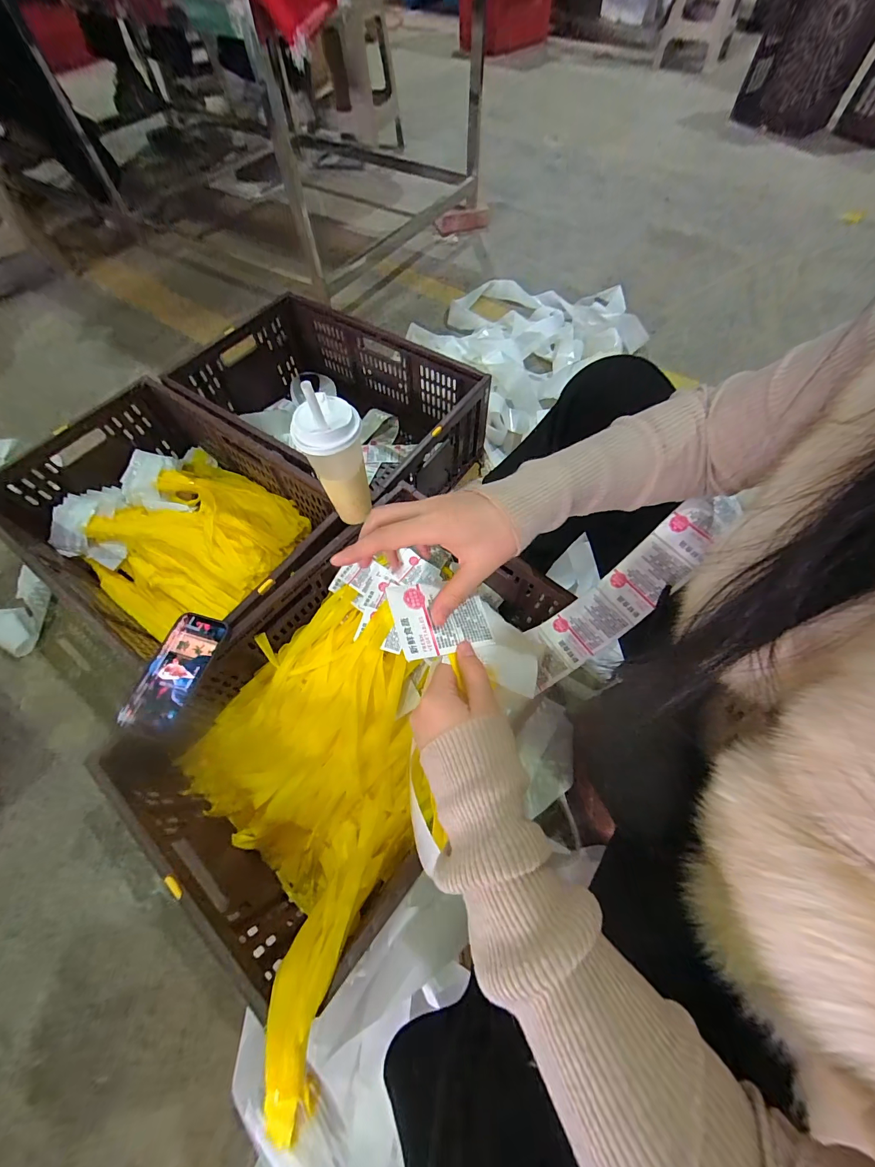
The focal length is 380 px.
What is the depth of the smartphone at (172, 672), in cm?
51.5
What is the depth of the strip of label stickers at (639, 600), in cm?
40.7
